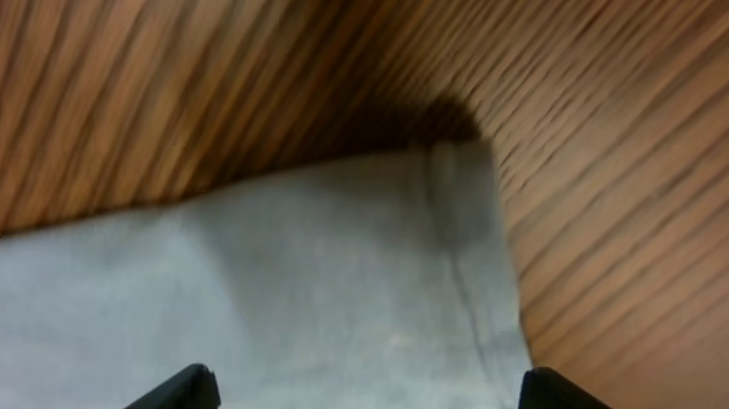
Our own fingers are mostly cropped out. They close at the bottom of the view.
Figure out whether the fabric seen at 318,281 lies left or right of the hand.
left
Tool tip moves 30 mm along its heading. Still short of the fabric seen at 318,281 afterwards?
Yes
